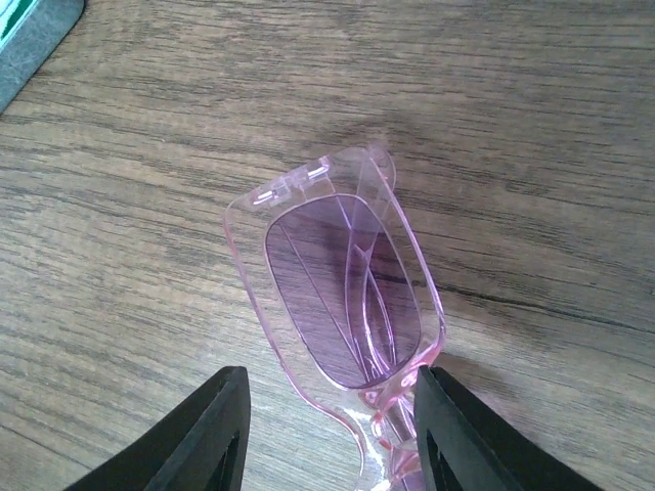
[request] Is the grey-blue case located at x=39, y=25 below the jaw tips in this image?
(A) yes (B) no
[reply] (B)
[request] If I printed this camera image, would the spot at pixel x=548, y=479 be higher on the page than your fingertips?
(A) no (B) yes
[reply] (A)
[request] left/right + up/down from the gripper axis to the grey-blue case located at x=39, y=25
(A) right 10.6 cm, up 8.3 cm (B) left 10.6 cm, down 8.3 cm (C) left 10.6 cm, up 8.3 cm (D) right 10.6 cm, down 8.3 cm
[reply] (C)
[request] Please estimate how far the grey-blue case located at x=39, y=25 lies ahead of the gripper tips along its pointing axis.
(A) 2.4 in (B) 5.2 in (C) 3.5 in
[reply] (C)
